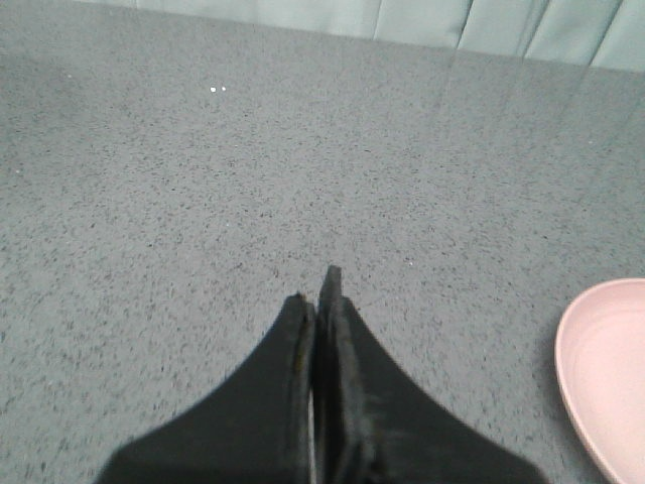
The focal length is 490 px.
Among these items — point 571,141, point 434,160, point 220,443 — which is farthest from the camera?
point 571,141

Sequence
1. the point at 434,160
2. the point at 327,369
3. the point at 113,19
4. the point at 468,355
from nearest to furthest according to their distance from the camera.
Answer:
the point at 327,369
the point at 468,355
the point at 434,160
the point at 113,19

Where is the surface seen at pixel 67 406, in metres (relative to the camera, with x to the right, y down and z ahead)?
(-0.142, 0.104, 0.276)

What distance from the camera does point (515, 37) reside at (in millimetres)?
666

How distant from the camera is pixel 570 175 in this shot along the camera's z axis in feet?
1.61

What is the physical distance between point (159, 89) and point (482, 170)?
0.34m

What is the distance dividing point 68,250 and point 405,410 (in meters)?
0.34

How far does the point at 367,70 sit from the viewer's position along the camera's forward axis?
0.61 meters

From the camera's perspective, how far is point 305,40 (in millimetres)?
648

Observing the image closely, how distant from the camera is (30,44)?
0.56 metres

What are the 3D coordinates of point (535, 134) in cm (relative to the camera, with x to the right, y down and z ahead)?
(23.0, -9.2, 54.0)

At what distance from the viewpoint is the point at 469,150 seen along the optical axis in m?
0.51

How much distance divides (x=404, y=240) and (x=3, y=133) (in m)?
0.37

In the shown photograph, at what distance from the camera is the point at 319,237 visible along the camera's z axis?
1.287 ft

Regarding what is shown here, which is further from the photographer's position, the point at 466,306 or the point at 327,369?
the point at 466,306

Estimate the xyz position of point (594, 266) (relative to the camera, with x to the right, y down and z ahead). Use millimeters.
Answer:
(218, 38, 401)

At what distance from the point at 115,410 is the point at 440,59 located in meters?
0.56

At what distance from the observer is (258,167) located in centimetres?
44.8

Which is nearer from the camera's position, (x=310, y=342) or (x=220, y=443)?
(x=220, y=443)

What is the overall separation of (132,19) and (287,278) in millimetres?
464

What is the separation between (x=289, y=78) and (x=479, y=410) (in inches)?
16.24

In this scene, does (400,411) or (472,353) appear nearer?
(400,411)

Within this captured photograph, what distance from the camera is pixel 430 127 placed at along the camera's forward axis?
1.734ft
